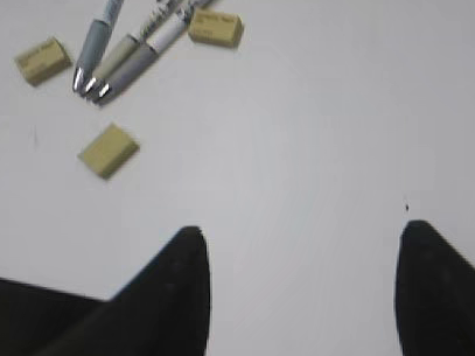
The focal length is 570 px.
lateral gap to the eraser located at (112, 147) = left by 4.6 in
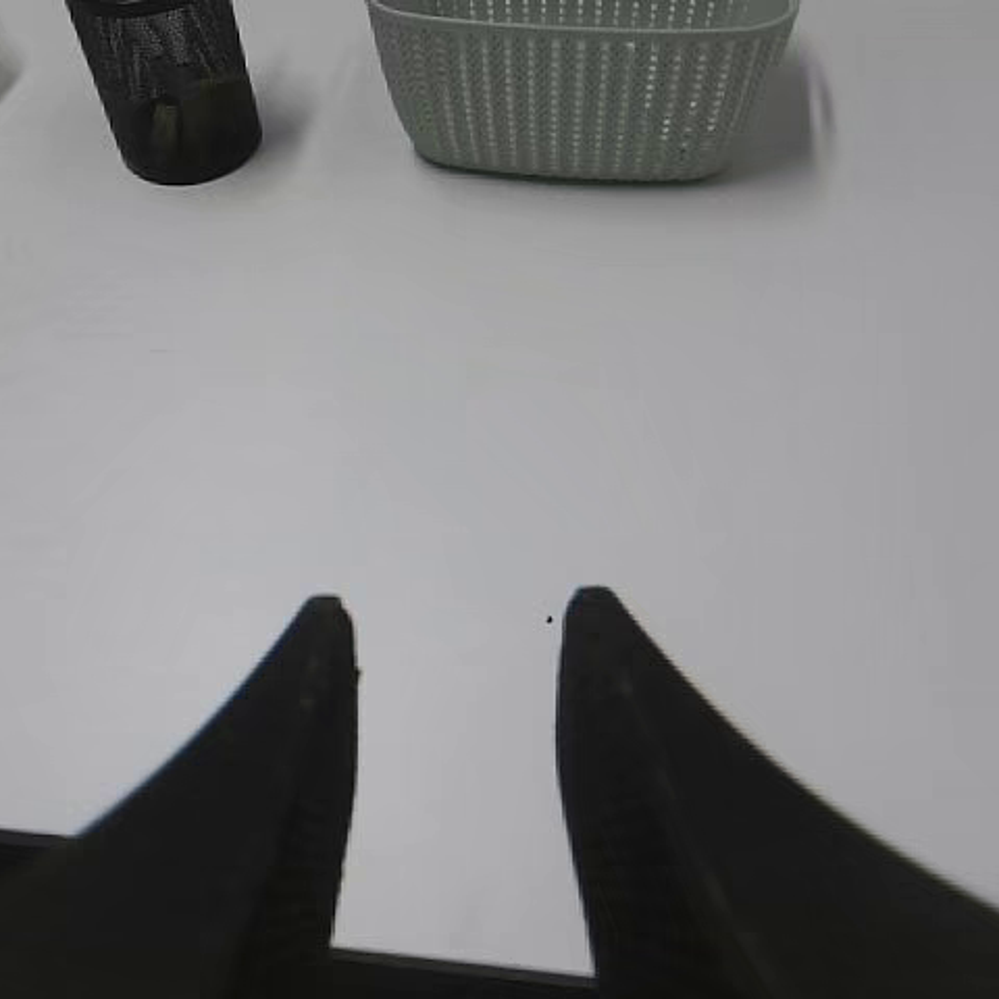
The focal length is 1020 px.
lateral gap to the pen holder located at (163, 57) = left by 5.1 in
